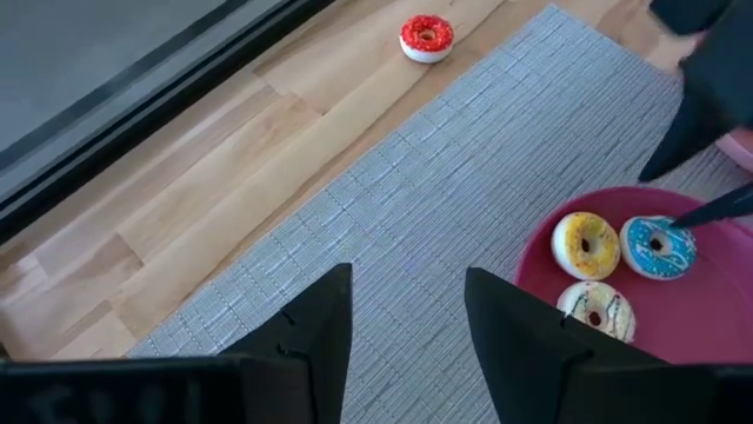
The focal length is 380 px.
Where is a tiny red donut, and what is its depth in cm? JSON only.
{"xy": [427, 34], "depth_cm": 35.1}
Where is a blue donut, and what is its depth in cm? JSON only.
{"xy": [660, 253], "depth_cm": 26.4}
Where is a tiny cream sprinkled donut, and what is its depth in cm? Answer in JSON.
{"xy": [592, 300], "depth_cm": 25.3}
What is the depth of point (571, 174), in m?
0.311
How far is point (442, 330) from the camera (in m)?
0.267
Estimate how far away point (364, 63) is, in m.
0.360
